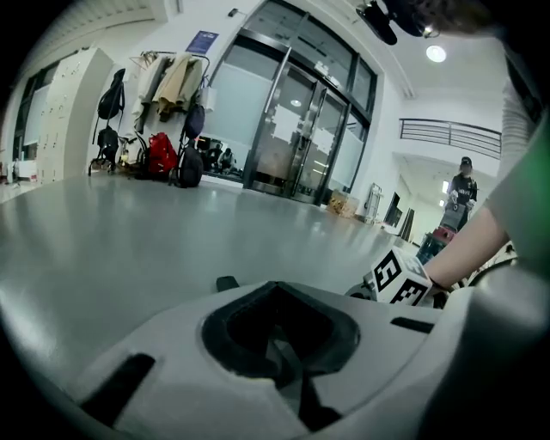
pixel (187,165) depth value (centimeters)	108
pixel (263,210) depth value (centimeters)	115
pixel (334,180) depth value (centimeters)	284
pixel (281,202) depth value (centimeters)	186
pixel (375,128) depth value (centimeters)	240
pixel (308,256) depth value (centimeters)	58
